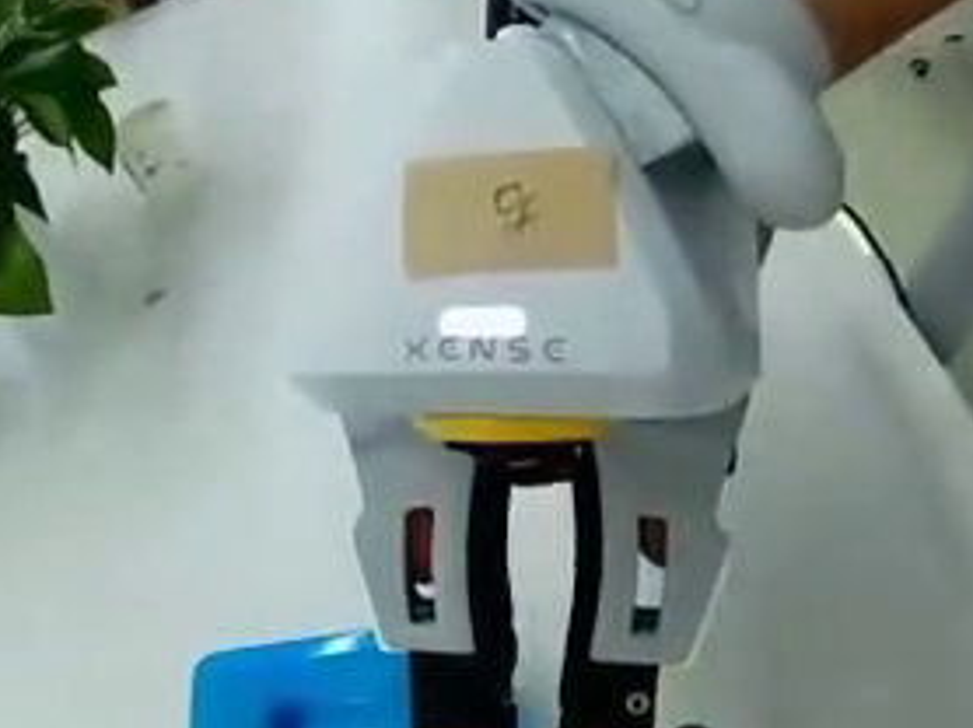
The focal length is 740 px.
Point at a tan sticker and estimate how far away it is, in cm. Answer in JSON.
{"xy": [491, 215], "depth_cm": 8.4}
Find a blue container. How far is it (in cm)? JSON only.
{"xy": [299, 722], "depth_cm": 29.1}
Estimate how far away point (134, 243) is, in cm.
58.2
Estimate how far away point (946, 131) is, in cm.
166.1
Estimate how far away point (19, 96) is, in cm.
35.5
